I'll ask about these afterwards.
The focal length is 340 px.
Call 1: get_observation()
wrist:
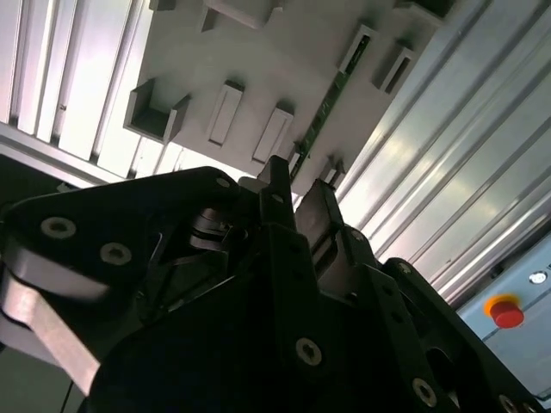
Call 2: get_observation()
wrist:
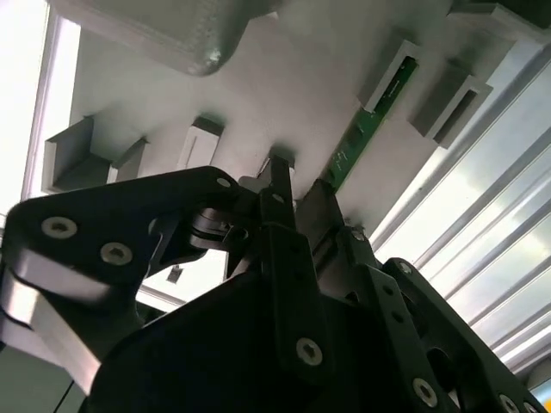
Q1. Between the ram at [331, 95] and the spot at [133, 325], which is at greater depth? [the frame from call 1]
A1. the ram at [331, 95]

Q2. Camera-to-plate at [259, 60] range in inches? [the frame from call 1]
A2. 11.0 inches

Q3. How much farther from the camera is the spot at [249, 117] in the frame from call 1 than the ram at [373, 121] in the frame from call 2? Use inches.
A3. 5.1 inches

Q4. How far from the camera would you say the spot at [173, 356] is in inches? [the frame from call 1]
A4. 2.4 inches

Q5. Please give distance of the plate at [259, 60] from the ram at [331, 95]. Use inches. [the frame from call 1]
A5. 2.6 inches

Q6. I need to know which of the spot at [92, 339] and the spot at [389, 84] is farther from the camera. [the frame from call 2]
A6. the spot at [389, 84]

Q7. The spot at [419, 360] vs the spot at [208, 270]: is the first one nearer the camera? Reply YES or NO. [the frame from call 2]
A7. YES

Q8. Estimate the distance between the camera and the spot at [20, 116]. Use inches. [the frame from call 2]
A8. 8.3 inches

